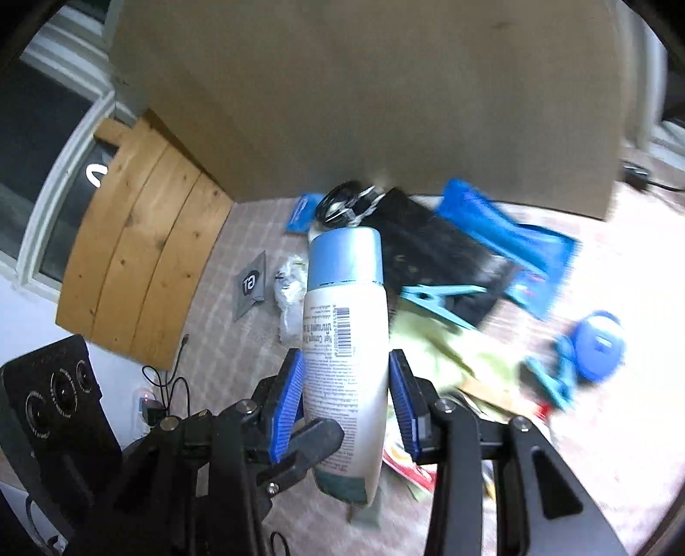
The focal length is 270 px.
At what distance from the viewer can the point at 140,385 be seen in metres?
0.40

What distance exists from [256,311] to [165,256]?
0.23 meters

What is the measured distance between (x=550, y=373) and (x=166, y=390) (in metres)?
0.57

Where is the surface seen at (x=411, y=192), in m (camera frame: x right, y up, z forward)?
(0.061, 0.076, 0.225)

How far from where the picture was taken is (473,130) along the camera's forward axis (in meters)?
0.14

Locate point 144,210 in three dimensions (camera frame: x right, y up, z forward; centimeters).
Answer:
(-33.8, 11.8, 35.2)

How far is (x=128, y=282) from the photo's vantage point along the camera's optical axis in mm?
349

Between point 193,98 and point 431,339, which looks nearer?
point 431,339

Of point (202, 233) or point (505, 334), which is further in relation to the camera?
point (202, 233)

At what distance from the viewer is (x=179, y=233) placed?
400 millimetres

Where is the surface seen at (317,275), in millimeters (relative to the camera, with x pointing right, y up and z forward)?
(-11, 1, 115)

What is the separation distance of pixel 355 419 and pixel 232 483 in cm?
5.9

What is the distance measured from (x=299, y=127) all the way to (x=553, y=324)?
0.26 m

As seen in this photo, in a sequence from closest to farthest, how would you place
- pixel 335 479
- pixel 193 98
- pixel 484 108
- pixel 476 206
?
pixel 335 479, pixel 484 108, pixel 476 206, pixel 193 98

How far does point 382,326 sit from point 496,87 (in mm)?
152

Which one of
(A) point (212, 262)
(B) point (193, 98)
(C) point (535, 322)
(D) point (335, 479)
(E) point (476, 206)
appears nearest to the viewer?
(D) point (335, 479)

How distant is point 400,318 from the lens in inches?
7.79

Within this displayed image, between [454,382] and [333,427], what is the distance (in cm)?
11.4

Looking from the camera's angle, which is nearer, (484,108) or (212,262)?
(484,108)

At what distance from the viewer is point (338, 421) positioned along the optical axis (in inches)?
3.67

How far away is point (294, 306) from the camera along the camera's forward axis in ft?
0.84

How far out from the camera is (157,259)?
381 mm

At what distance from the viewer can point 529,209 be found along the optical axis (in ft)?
0.56
